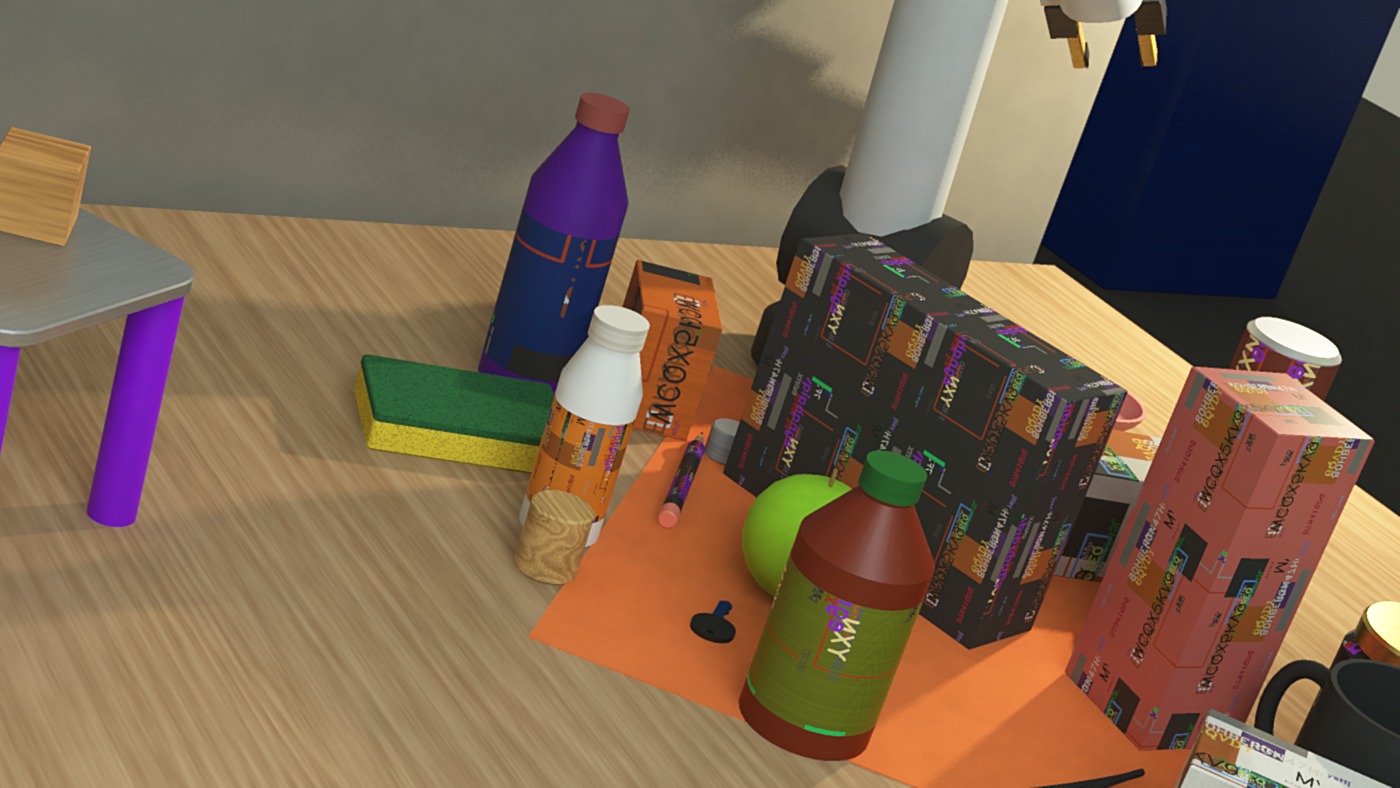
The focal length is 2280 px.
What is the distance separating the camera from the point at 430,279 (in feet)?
4.949

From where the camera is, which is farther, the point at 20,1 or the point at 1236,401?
the point at 20,1

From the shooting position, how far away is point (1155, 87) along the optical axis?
13.799 ft

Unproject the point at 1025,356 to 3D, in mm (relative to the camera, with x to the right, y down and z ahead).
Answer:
(176, -20, 1237)

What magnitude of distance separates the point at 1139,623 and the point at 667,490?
28.4cm

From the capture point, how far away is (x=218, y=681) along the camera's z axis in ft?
3.349

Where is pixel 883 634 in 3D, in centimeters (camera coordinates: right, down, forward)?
(8.7, 11.4, 108.2)

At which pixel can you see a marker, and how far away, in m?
[681,483], 1.313 m

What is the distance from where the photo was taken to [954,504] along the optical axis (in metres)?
1.251

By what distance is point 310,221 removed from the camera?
1538 millimetres

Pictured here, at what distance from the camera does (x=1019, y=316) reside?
1787 millimetres

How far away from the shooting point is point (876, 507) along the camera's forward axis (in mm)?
1074

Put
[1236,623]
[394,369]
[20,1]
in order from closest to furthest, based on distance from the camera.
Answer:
[1236,623] < [394,369] < [20,1]

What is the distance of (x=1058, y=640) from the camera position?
129.8 cm

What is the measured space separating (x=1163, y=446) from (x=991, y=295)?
0.618m

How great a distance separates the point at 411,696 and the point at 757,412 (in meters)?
0.357

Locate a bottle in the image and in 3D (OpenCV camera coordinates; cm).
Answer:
(842, 616), at (6.7, 10.5, 107.5)

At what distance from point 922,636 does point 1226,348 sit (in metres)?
3.082

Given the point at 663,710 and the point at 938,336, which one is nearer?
the point at 663,710
